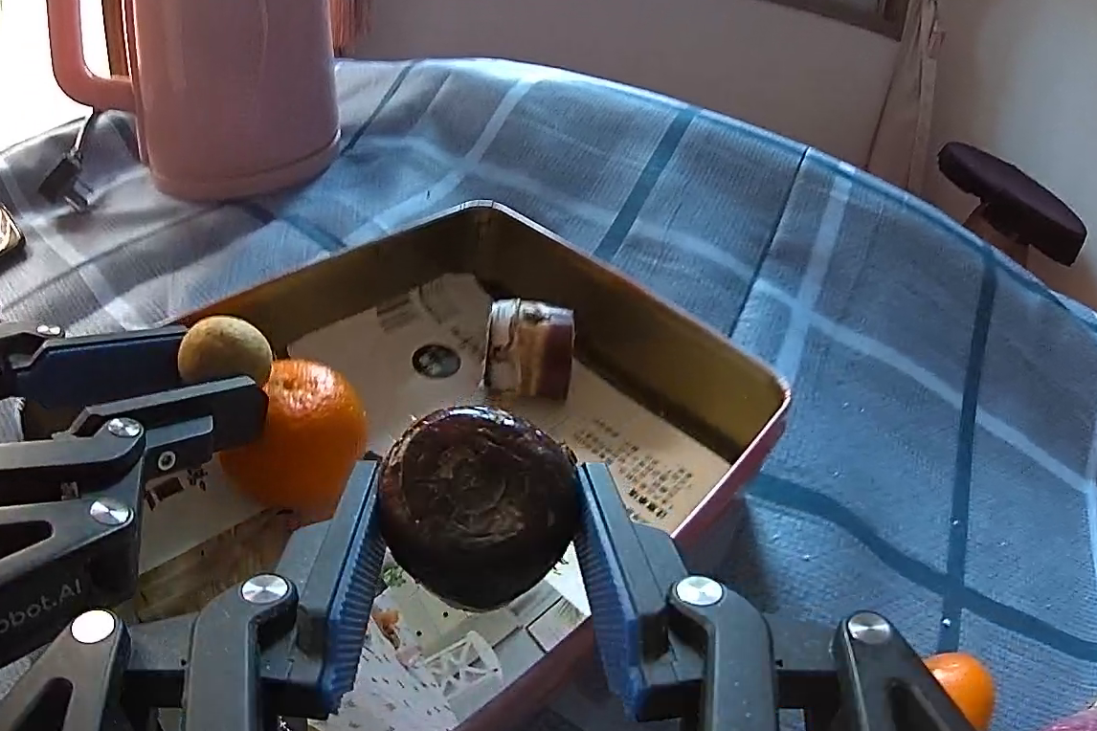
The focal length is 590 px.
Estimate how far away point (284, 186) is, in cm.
34.4
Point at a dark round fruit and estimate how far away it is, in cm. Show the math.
Location: (477, 517)
Opposite edges: (393, 443), (556, 562)
Apparent size = √((556 - 393)² + (562 - 443)²) = 202 px
Actual size ≈ 3.8 cm
Distance from the camera = focal length · actual size / apparent size = 590 · 3.8 / 202 = 11.1 cm
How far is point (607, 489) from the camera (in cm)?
10.3
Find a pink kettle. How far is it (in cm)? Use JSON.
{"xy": [225, 11], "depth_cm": 28.0}
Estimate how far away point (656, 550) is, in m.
0.09
